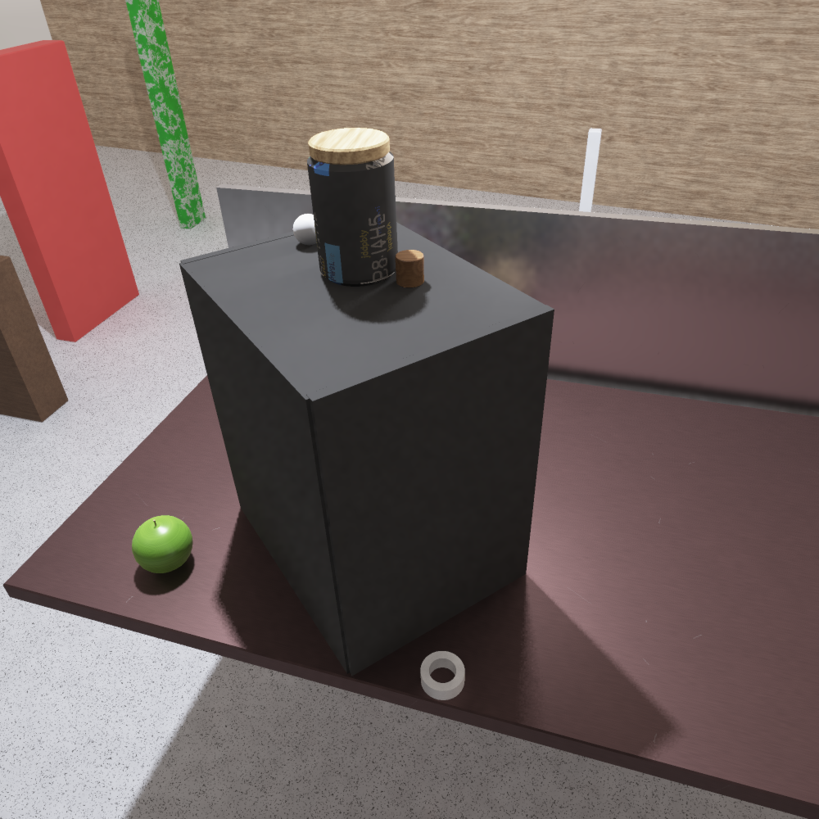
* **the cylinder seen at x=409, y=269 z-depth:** 0.718 m
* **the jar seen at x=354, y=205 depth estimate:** 0.678 m
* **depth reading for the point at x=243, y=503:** 1.006 m
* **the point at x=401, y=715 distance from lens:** 1.547 m
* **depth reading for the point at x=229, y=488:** 1.079 m
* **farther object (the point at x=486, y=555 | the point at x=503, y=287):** The point at x=486, y=555
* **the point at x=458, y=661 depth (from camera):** 0.799 m
